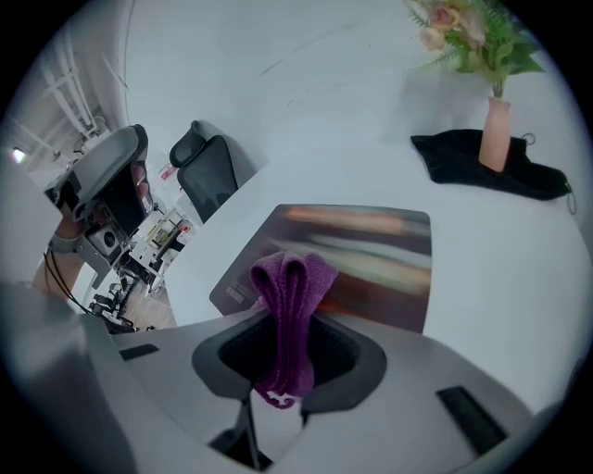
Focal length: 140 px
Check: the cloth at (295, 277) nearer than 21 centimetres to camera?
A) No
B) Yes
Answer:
B
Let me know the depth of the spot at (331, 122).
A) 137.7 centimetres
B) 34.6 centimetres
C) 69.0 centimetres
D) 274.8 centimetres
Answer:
B
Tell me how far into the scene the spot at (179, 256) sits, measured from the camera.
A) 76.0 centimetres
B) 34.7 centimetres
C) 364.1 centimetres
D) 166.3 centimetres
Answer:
B
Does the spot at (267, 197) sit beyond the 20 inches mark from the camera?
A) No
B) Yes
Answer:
A
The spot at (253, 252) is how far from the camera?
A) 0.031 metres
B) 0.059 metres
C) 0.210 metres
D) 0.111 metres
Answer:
C
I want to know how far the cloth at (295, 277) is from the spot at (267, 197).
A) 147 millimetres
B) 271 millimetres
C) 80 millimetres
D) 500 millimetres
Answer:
B
